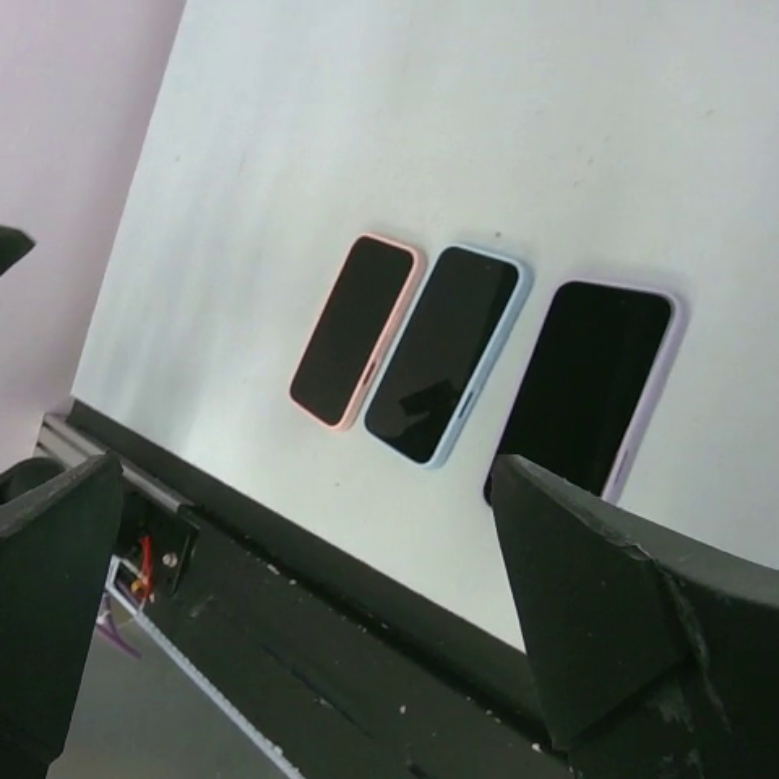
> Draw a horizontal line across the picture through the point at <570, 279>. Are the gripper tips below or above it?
Below
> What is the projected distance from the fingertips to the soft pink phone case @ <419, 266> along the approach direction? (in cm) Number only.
29
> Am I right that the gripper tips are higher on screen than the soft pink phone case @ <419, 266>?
No
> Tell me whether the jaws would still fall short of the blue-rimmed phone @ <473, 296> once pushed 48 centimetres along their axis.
No
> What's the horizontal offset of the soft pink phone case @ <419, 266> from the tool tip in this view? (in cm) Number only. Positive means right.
+8
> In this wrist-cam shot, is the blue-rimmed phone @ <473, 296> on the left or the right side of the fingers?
right
